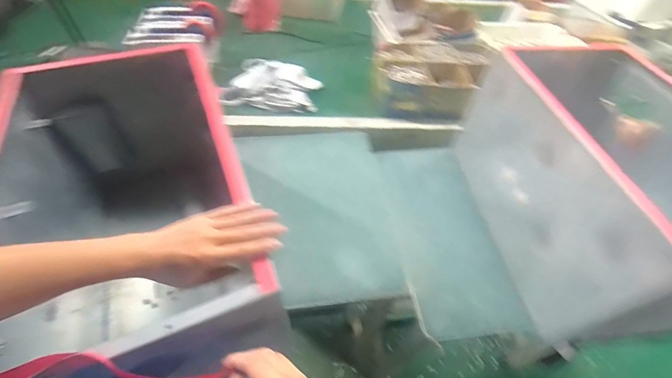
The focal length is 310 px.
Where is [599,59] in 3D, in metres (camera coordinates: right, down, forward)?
(0.619, -0.305, 0.730)

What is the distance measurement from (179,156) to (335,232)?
0.449 meters

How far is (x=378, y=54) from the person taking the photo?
41.34 inches

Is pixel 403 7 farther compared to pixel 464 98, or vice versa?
pixel 403 7

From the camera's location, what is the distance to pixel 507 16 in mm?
1381

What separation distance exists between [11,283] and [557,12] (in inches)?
75.74

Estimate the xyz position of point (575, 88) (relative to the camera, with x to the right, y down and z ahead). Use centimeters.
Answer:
(61.1, -25.7, 79.2)

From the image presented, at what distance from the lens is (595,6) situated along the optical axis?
1.369m

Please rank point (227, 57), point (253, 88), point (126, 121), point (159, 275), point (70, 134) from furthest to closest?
point (227, 57)
point (253, 88)
point (126, 121)
point (70, 134)
point (159, 275)

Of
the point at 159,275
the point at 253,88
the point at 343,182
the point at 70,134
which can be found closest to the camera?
the point at 159,275

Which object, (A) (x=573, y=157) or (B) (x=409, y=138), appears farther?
(B) (x=409, y=138)

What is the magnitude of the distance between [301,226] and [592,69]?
821 mm

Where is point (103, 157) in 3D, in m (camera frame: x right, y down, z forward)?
(-0.489, -0.066, 0.653)

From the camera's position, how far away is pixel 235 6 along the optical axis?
4.895 feet

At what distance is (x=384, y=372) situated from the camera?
1.173 m

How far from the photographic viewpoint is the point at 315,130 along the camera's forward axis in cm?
90.2

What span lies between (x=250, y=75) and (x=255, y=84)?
0.032 m

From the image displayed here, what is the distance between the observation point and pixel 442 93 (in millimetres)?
902

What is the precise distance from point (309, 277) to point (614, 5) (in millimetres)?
1703

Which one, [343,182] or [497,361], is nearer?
[343,182]

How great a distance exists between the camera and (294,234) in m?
0.849

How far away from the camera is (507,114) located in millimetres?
642

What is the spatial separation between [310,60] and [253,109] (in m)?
0.427
